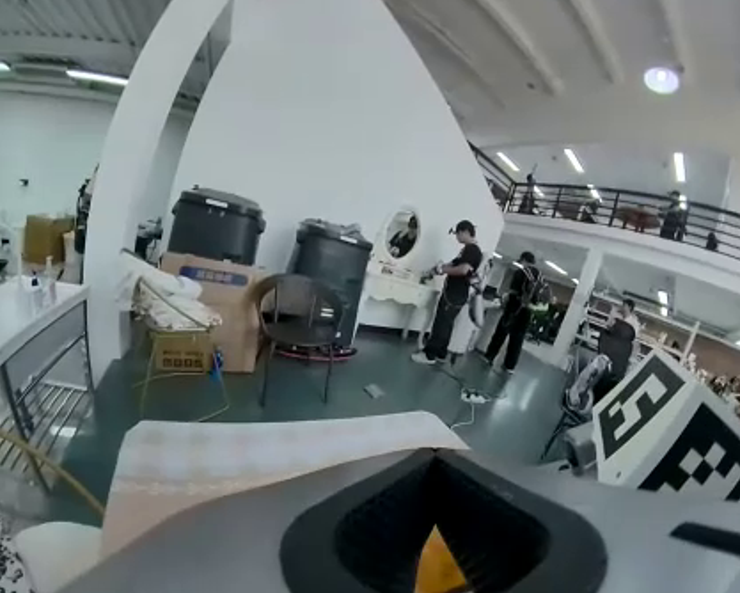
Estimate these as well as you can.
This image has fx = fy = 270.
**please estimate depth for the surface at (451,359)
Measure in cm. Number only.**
297.7

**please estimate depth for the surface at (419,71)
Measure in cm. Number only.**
246.9

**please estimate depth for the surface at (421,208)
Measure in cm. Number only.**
298.4

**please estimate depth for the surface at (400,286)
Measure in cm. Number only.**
271.5

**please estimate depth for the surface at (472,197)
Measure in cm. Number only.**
332.7

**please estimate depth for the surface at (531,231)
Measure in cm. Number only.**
486.8

